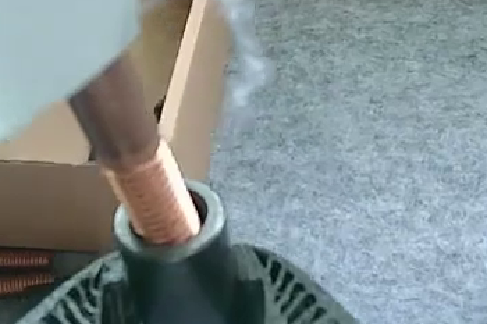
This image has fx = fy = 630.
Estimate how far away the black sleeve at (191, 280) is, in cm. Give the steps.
Real size ≈ 2.0 cm
Opposite edges: (132, 304), (236, 262)
Apparent size = √((236 − 132)² + (304 − 262)²) = 112 px
Distance from the camera = focal length × real size / apparent size = 630 × 2.0 / 112 = 11.2 cm
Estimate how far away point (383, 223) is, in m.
0.27
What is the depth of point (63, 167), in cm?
19.6
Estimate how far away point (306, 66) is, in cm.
32.5
